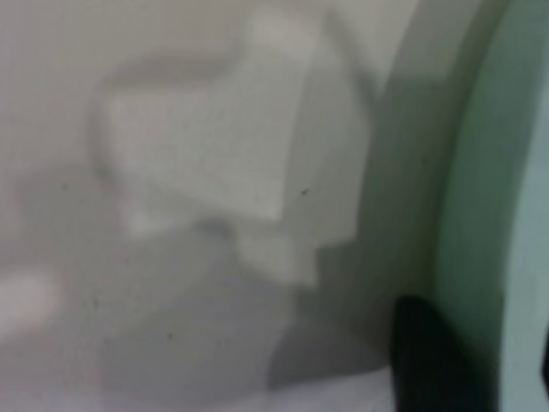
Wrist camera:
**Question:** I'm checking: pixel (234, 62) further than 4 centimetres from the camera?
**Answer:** yes

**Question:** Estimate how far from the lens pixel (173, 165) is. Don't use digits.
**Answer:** nine centimetres

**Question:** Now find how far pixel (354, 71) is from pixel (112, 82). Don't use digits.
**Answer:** four centimetres

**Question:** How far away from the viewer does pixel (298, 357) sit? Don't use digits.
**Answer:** eleven centimetres

